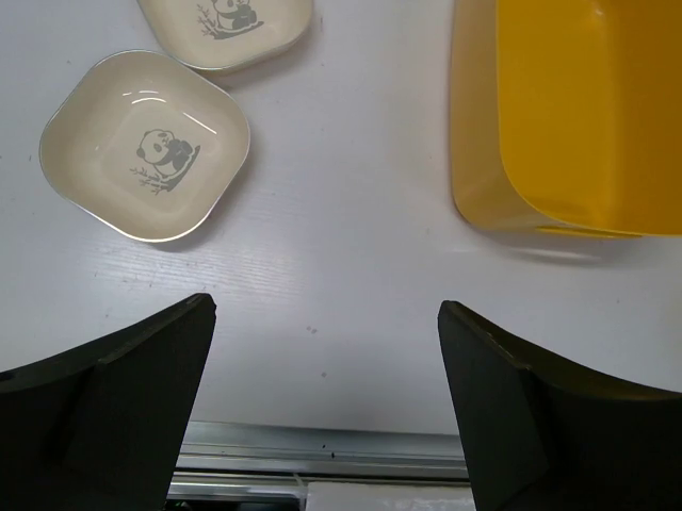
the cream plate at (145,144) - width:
143 mm
